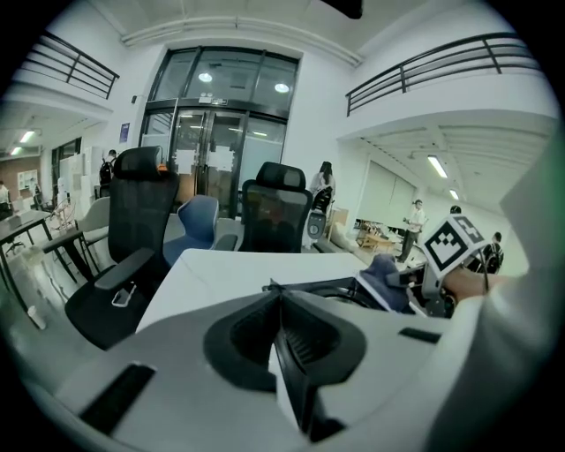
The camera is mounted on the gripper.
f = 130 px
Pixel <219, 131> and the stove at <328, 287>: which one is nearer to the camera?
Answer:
stove at <328, 287>
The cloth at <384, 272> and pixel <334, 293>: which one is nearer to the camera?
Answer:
pixel <334, 293>
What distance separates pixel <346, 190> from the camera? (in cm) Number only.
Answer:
328.1
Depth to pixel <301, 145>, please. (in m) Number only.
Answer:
2.704
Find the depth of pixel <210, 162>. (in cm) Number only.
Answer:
260.5
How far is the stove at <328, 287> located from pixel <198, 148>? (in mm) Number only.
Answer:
3434
